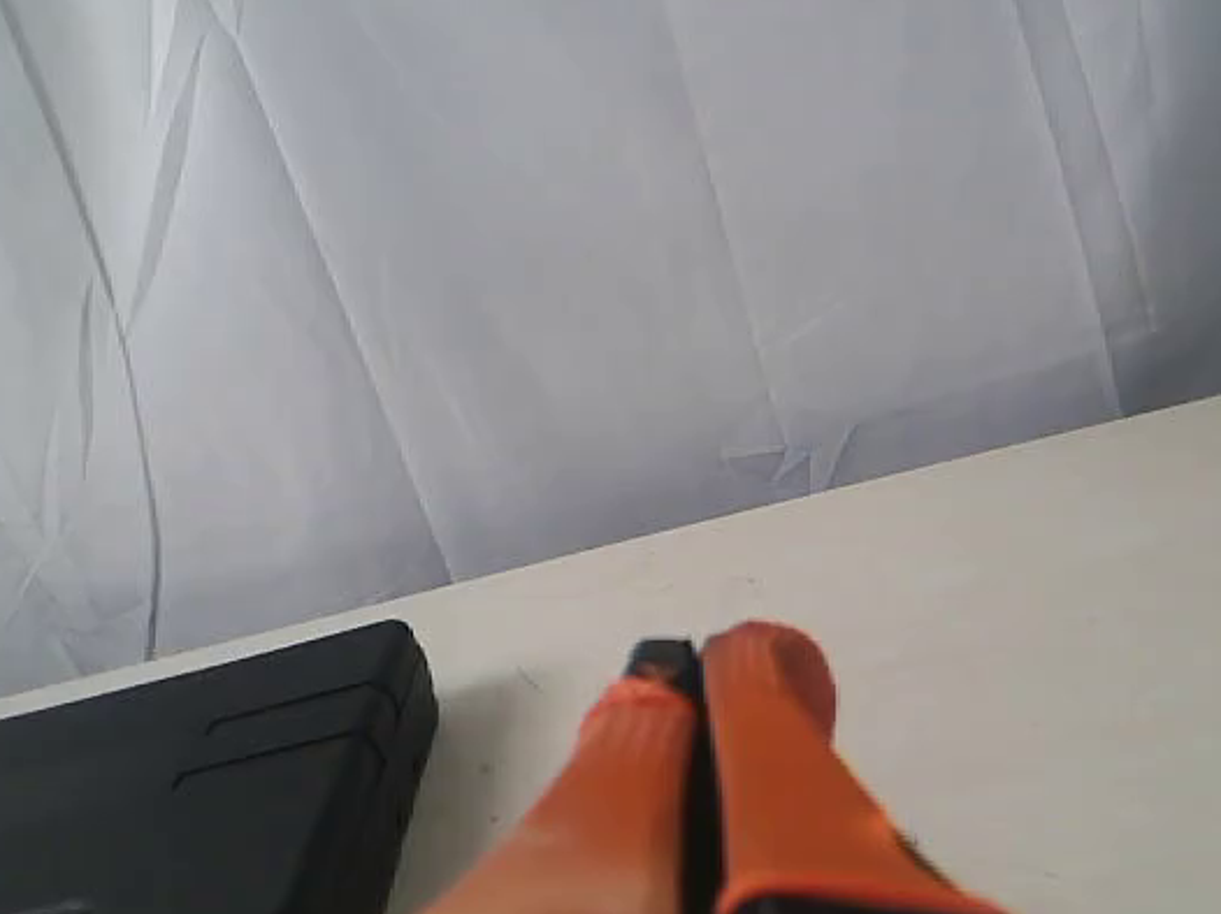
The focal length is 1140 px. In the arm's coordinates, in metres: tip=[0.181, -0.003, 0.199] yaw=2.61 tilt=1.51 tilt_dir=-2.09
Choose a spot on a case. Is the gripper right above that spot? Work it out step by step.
Case: at (177, 810)
Spot straight below the gripper: below the picture
Error right in the picture ≈ -0.257 m
Error up in the picture ≈ 0.252 m
Picture right, in the arm's axes = (cos(yaw), sin(yaw)) = (cos(2.61), sin(2.61)) = (-0.862, 0.507)
Picture up, in the arm's axes = (-sin(yaw), cos(yaw)) = (-0.507, -0.862)
Move = error right * picture right + error up * picture up = -0.257 * (-0.862, 0.507) + 0.252 * (-0.507, -0.862) = (0.094, -0.348) m
Target = tip + move = (0.181, -0.003) + (0.094, -0.348) = (0.275, -0.351) m
Length of the move = sqrt(0.094^2 + (-0.348)^2) = 0.360 m
Lined up (within 0.02 m)? 0.360 >= 0.02, so no
